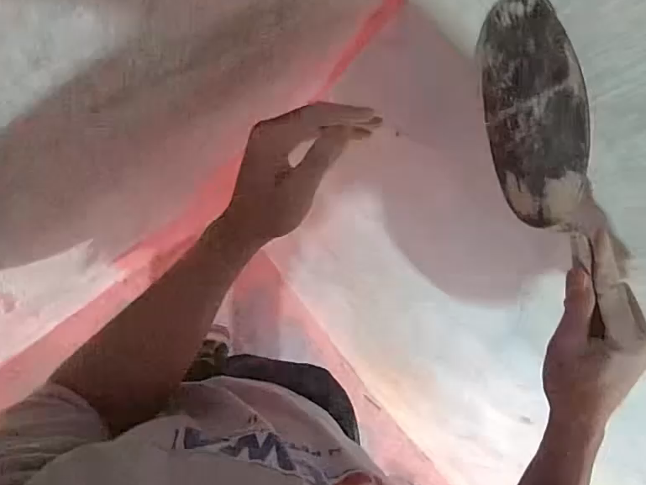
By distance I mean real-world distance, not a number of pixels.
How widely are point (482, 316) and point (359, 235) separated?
0.820 feet

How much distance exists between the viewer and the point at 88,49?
0.200 meters

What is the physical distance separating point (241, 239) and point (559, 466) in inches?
12.54

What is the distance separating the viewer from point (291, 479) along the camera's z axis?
27.1 cm

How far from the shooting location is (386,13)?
44.4cm

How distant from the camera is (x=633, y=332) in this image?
320mm

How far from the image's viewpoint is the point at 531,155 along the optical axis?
0.341 metres

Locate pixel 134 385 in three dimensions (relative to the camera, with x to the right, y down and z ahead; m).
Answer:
(-0.163, 0.122, 0.409)

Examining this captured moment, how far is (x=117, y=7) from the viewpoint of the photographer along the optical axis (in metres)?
0.185

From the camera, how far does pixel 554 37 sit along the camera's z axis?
295mm

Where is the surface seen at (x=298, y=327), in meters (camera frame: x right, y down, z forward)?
(-0.076, 0.253, 1.536)

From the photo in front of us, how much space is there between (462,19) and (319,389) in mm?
452

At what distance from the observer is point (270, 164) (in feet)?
1.334

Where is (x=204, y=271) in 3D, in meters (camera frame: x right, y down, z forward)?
(-0.097, 0.024, 0.415)

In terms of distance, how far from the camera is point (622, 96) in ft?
0.968
